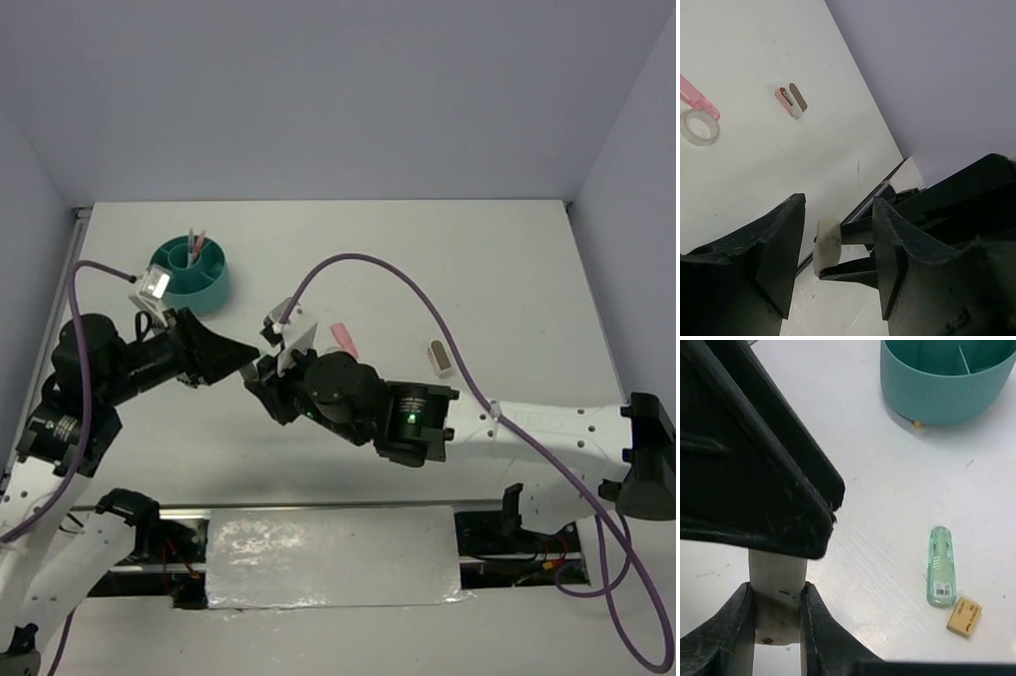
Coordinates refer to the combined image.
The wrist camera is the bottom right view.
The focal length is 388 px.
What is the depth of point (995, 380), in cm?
40.2
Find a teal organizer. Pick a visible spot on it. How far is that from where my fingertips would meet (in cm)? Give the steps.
Where the fingertips would meet: pixel (777, 594), depth ≈ 14.9 cm
Teal organizer: pixel (952, 379), depth ≈ 38.8 cm
Ahead = object depth − fingertip depth = 38.8 − 14.9 = 23.9 cm
Right of the fingertips ≈ 16.7 cm
Down from the fingertips ≈ -18.5 cm
Total distance = √(ahead² + right² + down²) = √(23.9² + 16.7² + (-18.5)²) = 34.5 cm
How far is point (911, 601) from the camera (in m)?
0.396
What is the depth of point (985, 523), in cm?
41.6
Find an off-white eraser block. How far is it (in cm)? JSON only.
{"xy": [779, 586], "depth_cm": 13.3}
